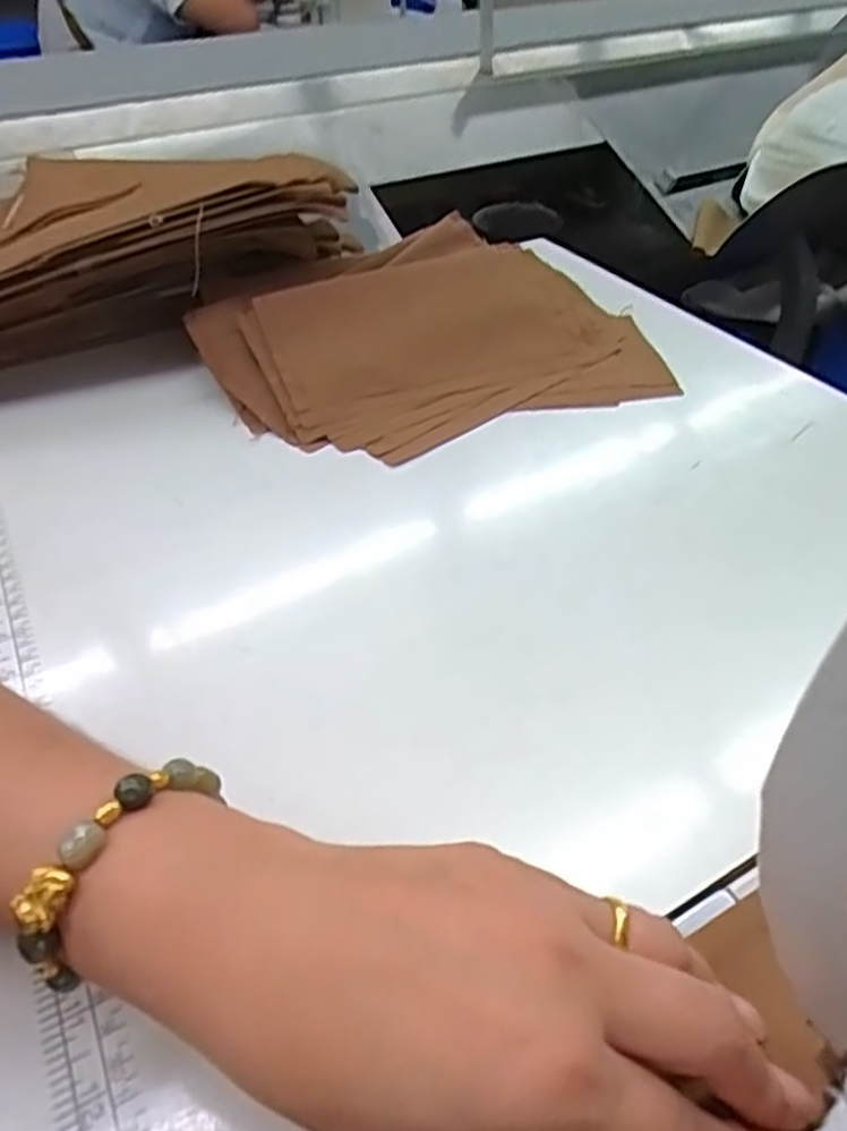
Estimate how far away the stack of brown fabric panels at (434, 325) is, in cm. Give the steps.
Opposite edges: (236, 413), (626, 315)
Actual span ~ 27.1 cm
Apparent span = sqrt((626 - 236)**2 + (413 - 315)**2) = 402 px
Focal length ~ 770 px
Depth = focal length * actual span / apparent span = 770 * 27.1 / 402 = 51.9 cm
